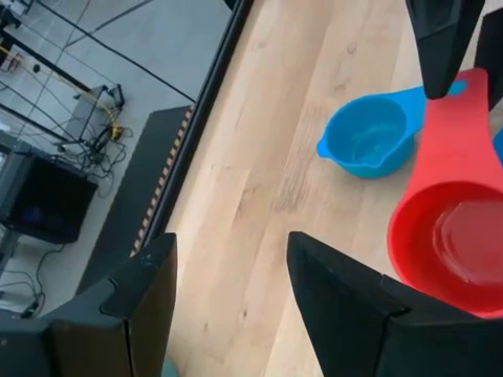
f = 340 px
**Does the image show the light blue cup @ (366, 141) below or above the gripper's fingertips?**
Above.

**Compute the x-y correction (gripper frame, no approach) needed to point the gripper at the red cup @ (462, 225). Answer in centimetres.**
Right 14.3cm, down 3.1cm.

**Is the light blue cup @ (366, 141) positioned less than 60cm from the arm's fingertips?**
Yes.

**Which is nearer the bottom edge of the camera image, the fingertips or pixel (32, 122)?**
The fingertips.

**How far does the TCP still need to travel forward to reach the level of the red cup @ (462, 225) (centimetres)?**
About 8.3cm.

